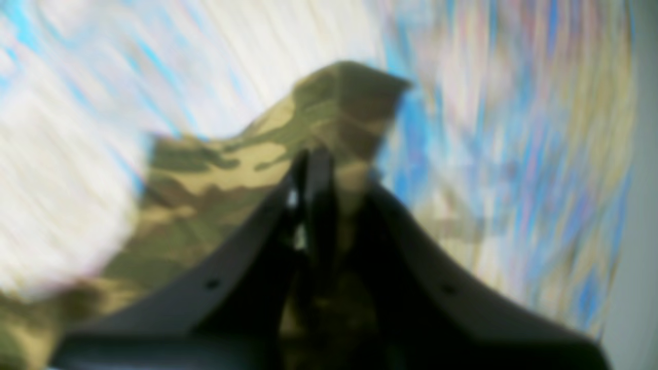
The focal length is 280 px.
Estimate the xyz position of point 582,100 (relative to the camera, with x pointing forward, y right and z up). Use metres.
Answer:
(0.214, 0.194, 0.065)

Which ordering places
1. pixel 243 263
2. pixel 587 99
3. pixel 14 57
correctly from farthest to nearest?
pixel 587 99 > pixel 14 57 > pixel 243 263

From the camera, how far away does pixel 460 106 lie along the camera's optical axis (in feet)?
0.650

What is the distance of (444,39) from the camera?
198mm

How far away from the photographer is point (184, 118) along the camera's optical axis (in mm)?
169

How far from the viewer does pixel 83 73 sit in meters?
0.160

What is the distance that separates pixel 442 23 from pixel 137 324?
234 mm

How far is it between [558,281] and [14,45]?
0.382 meters

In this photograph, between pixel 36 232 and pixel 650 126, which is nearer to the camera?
pixel 36 232

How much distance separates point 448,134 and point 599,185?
13.1 cm

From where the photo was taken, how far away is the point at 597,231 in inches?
8.45

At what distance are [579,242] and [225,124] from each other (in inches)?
10.50

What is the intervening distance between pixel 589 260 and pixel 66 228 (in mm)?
354

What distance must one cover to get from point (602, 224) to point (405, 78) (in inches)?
7.52

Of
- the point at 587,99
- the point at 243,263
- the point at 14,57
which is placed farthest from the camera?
the point at 587,99

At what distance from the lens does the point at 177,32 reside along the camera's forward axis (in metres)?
0.168

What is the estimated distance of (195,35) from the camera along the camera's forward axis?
0.558 ft

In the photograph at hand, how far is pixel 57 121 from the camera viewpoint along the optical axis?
0.158 metres

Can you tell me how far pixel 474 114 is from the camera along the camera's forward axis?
0.656 feet

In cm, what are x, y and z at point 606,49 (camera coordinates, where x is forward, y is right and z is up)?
(21.9, 21.9, 10.7)

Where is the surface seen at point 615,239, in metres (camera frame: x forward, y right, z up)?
(0.217, 0.223, -0.042)
